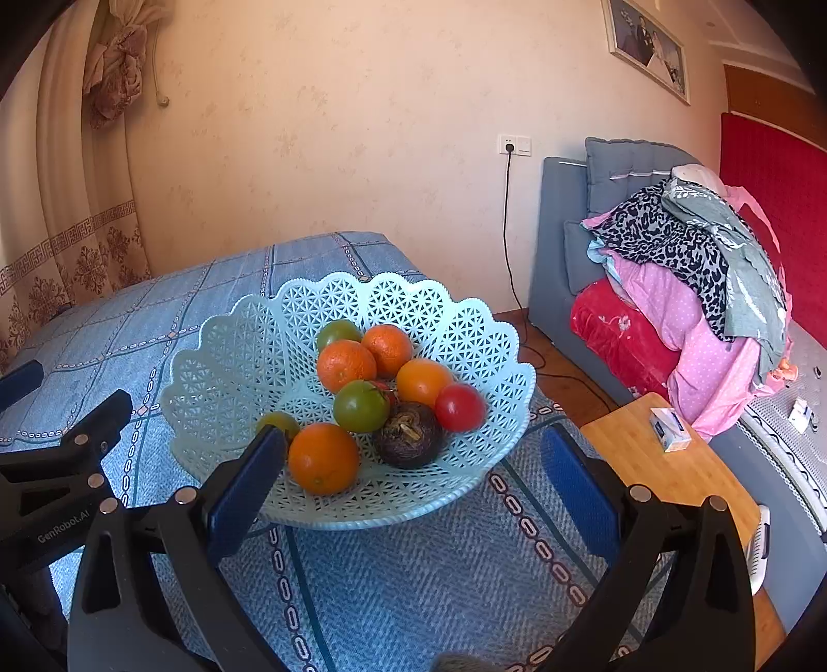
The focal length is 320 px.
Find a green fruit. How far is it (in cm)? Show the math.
Location: (360, 405)
Opposite edges: (340, 391), (381, 425)
Size in the image = √((381 − 340)² + (425 − 391)²) = 53 px
True size ≈ 2.8 cm
Distance = focal length × true size ÷ size in the image = 320 × 2.8 ÷ 53 = 16.9 cm
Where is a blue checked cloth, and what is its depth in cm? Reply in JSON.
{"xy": [492, 575], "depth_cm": 11.5}
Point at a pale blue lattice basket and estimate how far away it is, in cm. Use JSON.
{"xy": [251, 365], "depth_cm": 21.3}
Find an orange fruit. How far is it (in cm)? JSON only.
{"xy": [323, 458], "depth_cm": 13.9}
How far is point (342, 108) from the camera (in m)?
0.89
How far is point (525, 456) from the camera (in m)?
0.17
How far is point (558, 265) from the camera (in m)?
1.32
